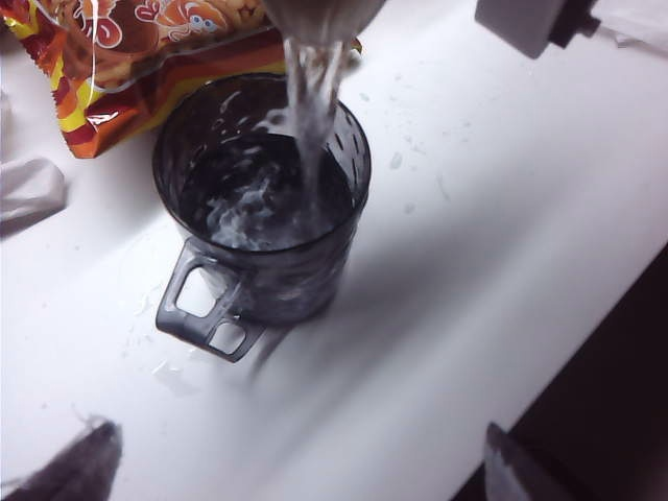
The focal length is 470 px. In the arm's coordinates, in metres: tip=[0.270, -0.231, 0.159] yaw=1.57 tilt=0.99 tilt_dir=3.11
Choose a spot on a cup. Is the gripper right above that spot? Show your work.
Cup: pixel (263, 289)
Where the gripper would land: (306, 474)
Gap right in the image ≈ -0.019 m
Gap up in the image ≈ 0.061 m
Image right, in the arm's axes = (cos(yaw), sin(yaw)) = (cos(1.57), sin(1.57)) = (0.001, 1.000)
Image up, in the arm's axes = (-sin(yaw), cos(yaw)) = (-1.000, 0.001)
Move = gap right × image right + gap up × image up = -0.019 × (0.001, 1.000) + 0.061 × (-1.000, 0.001) = (-0.061, -0.019) m
Goal = tip + move = (0.270, -0.231) + (-0.061, -0.019) = (0.209, -0.250) m
Distance to move = √((-0.061)² + (-0.019)²) = 0.064 m
Lined up (within 0.02 m)? 0.064 ≥ 0.02, so no
